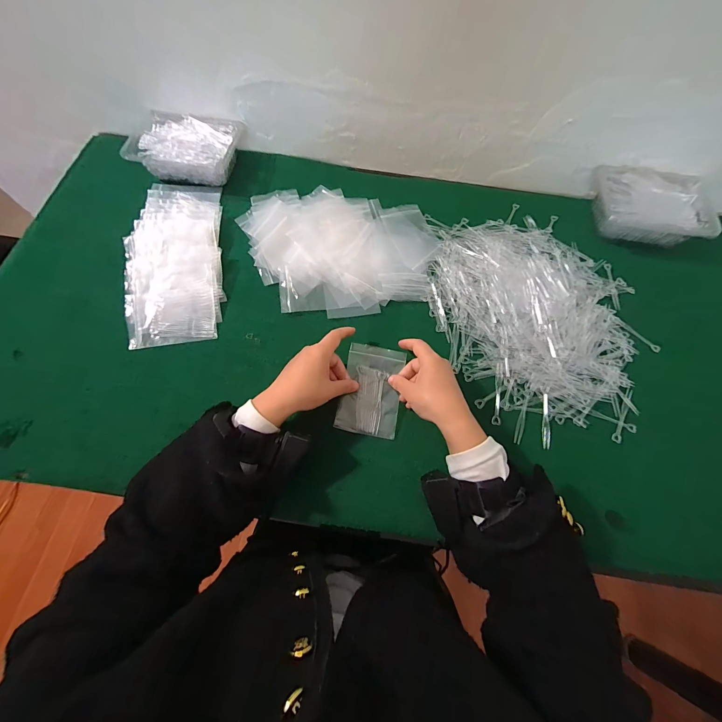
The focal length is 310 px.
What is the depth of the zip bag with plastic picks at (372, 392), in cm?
42.4
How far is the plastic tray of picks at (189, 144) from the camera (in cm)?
55.9
